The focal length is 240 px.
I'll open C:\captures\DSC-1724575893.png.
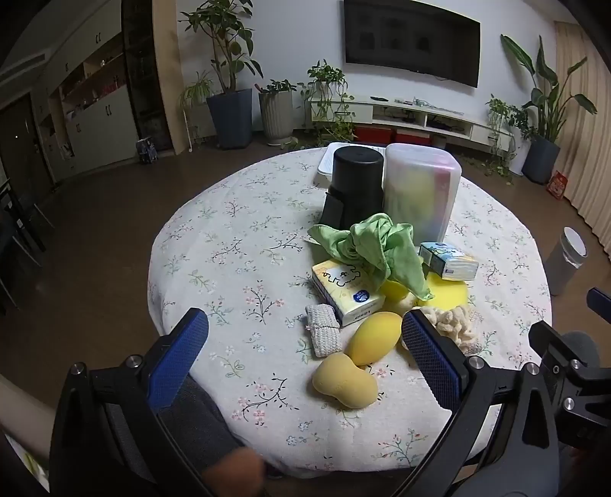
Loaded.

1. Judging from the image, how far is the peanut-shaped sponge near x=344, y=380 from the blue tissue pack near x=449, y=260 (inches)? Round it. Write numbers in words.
Seven inches.
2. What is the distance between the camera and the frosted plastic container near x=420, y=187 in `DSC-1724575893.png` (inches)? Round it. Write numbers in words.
Eleven inches.
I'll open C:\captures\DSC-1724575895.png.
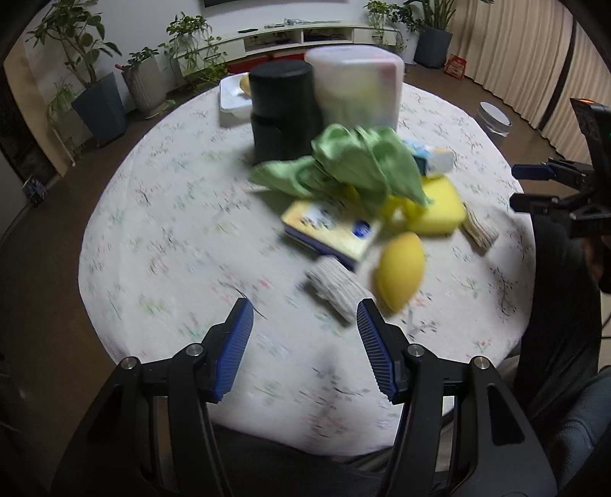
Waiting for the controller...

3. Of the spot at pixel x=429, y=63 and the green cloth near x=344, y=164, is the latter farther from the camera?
No.
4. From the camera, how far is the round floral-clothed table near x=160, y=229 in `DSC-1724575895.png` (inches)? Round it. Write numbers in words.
Nine inches.
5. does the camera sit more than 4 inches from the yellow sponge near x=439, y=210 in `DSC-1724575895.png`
Yes.
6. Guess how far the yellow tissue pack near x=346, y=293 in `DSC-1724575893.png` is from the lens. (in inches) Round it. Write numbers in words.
Nine inches.
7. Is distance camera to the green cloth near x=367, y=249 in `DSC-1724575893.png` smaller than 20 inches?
Yes.
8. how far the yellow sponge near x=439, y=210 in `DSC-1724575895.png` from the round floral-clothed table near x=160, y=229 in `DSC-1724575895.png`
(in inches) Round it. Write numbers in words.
Eleven inches.
